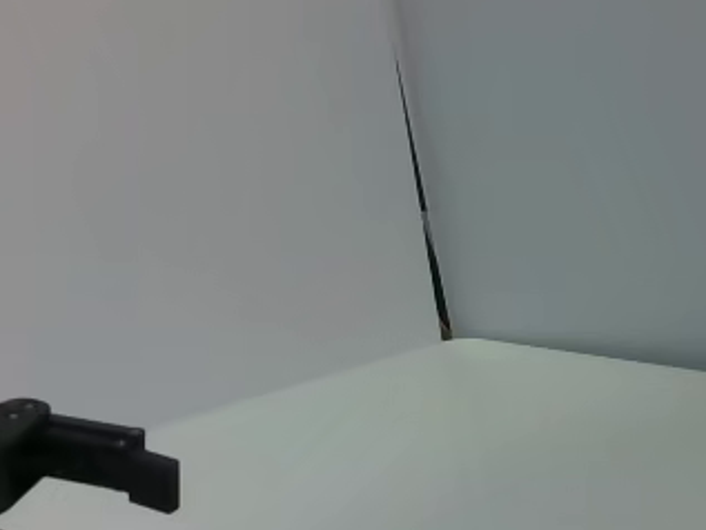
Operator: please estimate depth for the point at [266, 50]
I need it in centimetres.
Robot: 94.6cm.
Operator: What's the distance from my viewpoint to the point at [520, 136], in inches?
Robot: 35.8in.
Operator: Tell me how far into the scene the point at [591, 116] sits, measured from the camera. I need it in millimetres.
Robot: 845mm.
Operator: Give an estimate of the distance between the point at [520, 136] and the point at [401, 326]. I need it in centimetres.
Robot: 18.3cm.
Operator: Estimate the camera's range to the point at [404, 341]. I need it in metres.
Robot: 1.013m.
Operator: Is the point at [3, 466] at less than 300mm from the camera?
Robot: No.
